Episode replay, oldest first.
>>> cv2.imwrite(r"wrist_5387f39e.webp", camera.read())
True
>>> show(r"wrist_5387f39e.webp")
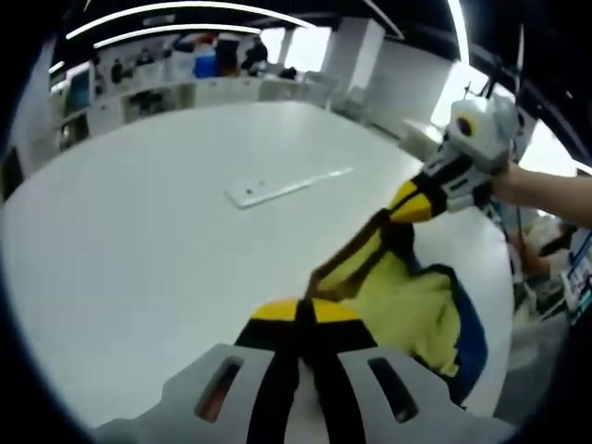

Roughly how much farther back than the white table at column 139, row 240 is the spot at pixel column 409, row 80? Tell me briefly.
About 297.2 centimetres further away.
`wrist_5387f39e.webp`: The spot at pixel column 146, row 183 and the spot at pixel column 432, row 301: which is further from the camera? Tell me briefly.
The spot at pixel column 146, row 183, it's more distant.
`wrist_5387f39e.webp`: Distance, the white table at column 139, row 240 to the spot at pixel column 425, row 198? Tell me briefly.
Straight line: 34.3 centimetres.
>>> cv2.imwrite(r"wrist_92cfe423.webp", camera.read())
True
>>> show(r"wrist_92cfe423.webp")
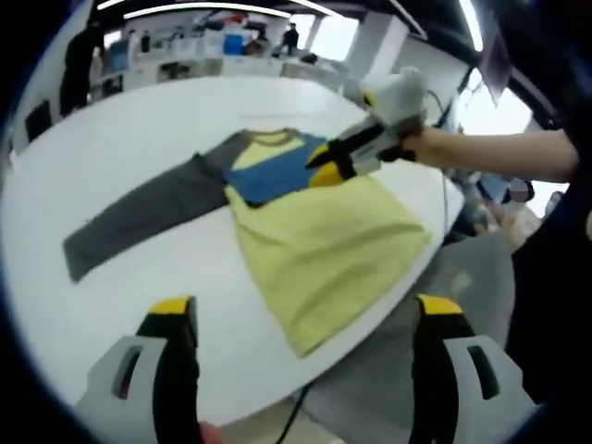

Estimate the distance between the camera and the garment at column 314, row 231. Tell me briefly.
Its depth is about 29.6 centimetres.
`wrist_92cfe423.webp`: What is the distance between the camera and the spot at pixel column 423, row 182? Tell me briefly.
I'd say 55.6 centimetres.
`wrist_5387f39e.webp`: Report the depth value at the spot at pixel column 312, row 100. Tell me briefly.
Close to 210.9 centimetres.
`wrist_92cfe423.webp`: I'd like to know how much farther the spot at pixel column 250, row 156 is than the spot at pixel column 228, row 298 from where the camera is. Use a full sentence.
The spot at pixel column 250, row 156 is farther by 17.4 centimetres.
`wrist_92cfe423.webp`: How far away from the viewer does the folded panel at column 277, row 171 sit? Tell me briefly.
Maybe 36.5 centimetres.
